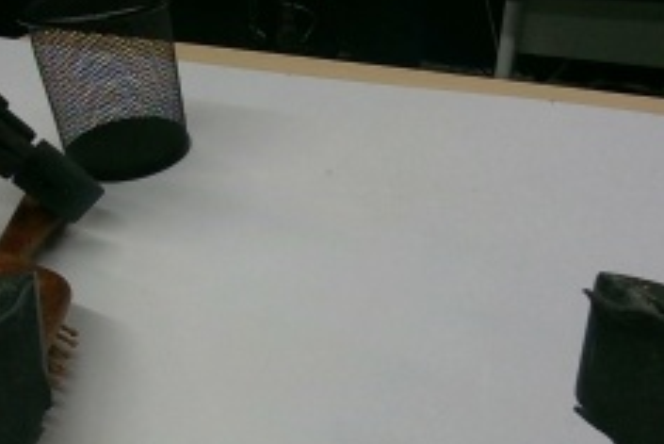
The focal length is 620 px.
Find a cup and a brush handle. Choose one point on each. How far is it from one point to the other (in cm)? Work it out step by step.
Cup: pixel (100, 29), depth ≈ 32.3 cm
Brush handle: pixel (35, 224), depth ≈ 31.1 cm
Gap in the image plane ≈ 10.8 cm
Depth gap = 32.3 - 31.1 = 1.2 cm
Straight-line distance = √(gap in the image plane² + depth gap²) = √(10.8² + 1.2²) = 10.9 cm
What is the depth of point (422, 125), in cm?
40.1
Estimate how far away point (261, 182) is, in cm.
36.1
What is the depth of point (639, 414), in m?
0.081
